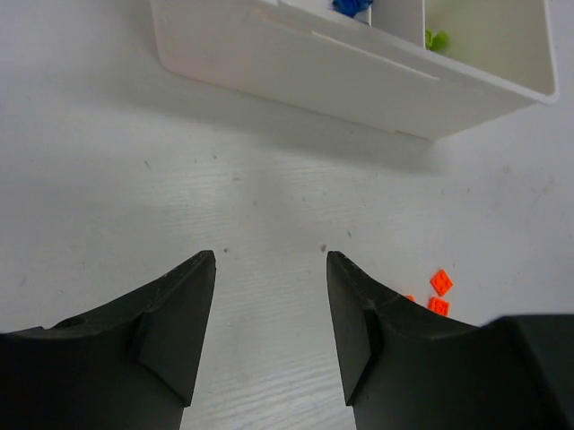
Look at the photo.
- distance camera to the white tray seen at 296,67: 214mm
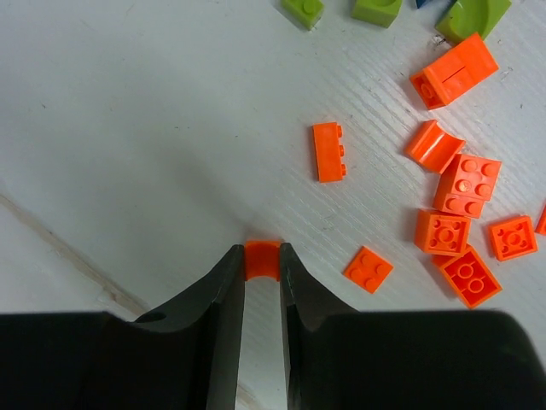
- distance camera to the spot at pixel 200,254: 154mm
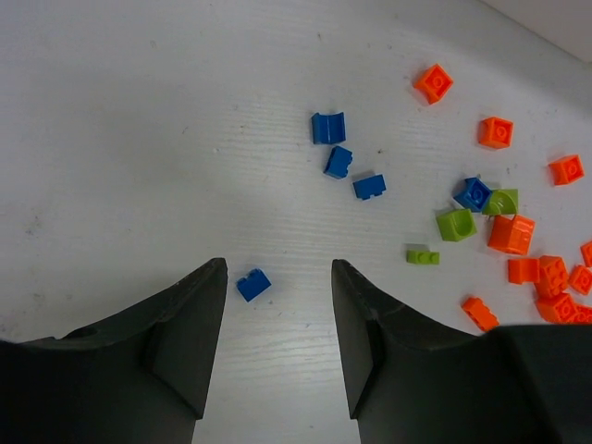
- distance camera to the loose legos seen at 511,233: 220mm
